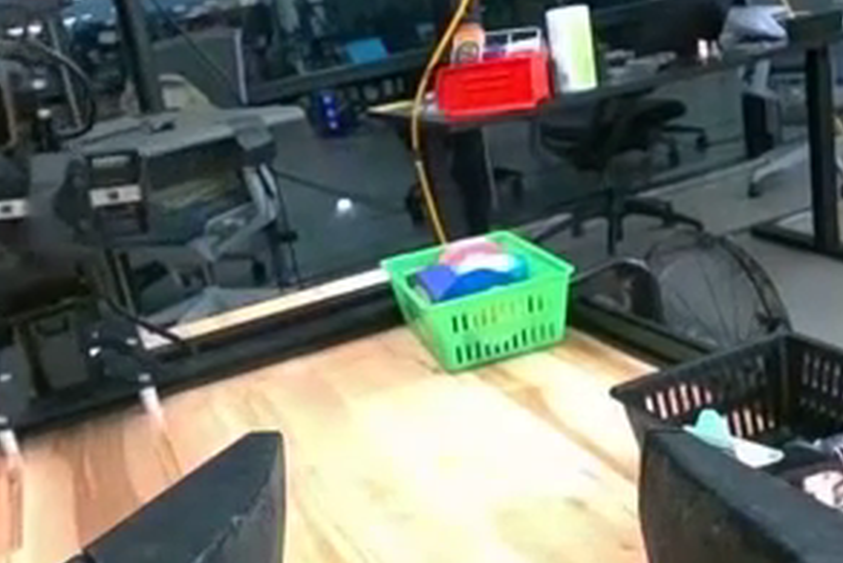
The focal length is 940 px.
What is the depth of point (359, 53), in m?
3.55
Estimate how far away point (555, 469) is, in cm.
51.8
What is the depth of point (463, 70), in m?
2.68
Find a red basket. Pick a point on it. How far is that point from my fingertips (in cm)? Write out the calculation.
Where the fingertips would meet: at (481, 473), depth ≈ 10.9 cm
Red basket: at (480, 88), depth ≈ 268.7 cm
Ahead = object depth - fingertip depth = 268.7 - 10.9 = 257.8 cm
Right of the fingertips ≈ 24.8 cm
Down from the fingertips ≈ -66.7 cm
Total distance = √(ahead² + right² + down²) = √(257.8² + 24.8² + (-66.7)²) = 267.4 cm
